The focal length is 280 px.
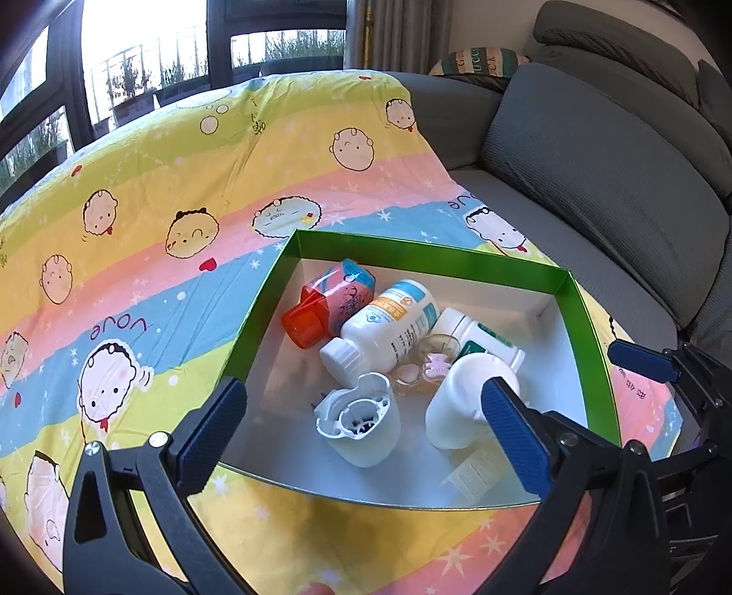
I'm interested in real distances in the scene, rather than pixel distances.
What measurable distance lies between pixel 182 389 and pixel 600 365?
1.180 feet

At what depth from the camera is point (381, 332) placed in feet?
0.657

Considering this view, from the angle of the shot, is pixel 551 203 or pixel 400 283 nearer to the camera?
pixel 400 283

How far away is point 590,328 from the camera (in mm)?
181

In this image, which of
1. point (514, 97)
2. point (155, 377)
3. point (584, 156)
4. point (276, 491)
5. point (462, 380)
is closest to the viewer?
point (462, 380)

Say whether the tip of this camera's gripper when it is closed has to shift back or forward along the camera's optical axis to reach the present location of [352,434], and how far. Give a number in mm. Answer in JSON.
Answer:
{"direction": "forward", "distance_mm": 27}

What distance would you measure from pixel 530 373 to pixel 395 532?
0.609ft

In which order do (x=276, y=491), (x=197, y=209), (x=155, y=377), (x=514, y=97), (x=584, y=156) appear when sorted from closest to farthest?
(x=276, y=491)
(x=155, y=377)
(x=197, y=209)
(x=584, y=156)
(x=514, y=97)

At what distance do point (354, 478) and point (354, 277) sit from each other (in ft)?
0.528

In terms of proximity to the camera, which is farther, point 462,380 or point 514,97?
point 514,97

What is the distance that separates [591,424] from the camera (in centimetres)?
15.1

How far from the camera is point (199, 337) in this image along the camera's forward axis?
249mm

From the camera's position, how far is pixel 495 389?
0.095 m

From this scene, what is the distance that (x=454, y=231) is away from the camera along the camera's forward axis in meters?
0.387

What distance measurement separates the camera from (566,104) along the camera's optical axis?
40.0 centimetres

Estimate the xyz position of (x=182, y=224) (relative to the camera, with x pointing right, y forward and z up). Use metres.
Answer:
(-0.290, 0.361, 0.118)

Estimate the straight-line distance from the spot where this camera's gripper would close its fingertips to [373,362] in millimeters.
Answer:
64

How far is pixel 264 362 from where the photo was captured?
212 millimetres

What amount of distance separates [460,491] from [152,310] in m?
0.368

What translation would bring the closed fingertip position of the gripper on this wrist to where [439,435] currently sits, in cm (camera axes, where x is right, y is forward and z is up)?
(4.7, 3.2, -5.3)

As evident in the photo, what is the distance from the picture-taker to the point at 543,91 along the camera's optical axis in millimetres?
429

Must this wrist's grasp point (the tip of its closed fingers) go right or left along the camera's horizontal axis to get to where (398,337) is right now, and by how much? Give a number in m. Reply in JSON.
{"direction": "right", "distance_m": 0.023}

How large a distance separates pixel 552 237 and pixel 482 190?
187 millimetres

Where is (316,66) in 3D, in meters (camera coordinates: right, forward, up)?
(-0.224, 0.906, 1.028)

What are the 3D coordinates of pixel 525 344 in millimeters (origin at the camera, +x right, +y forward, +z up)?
(162, 252, -46)

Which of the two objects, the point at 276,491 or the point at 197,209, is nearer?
the point at 276,491

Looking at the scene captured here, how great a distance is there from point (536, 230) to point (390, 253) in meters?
0.373
